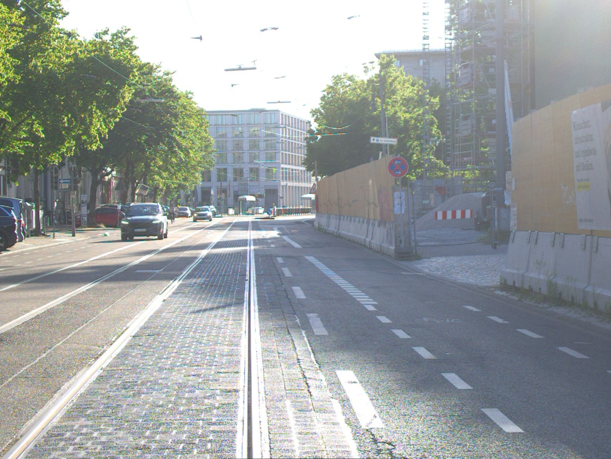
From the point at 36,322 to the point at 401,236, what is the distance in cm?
2454

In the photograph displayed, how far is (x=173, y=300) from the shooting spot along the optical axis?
20702 millimetres

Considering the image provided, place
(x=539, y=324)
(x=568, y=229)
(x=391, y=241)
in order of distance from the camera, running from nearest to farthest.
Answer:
(x=539, y=324) < (x=568, y=229) < (x=391, y=241)

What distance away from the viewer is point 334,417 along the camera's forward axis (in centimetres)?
902

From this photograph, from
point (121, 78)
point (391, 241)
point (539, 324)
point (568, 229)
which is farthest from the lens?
point (121, 78)

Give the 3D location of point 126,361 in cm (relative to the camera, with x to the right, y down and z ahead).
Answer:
(-170, 124, 1243)

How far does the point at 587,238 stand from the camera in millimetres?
19201

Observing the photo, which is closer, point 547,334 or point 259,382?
point 259,382

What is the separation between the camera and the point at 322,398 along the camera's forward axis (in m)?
10.0

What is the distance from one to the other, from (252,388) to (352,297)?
9.82m

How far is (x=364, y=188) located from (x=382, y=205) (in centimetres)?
748

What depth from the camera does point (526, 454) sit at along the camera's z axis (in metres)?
7.79

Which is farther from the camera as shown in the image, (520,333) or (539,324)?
(539,324)

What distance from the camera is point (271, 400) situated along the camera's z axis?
989 cm

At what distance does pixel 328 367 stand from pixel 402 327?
358 centimetres

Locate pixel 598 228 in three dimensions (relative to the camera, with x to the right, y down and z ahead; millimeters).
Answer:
(4198, -6, 18771)

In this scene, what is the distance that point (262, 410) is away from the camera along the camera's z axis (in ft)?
31.6

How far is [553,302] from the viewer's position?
765 inches

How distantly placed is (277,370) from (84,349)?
272 cm

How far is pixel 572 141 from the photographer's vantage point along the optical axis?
1996 centimetres

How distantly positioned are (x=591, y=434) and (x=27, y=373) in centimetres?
530

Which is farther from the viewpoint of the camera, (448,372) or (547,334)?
(547,334)

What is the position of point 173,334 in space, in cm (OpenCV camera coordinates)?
(-150, 118, 1486)
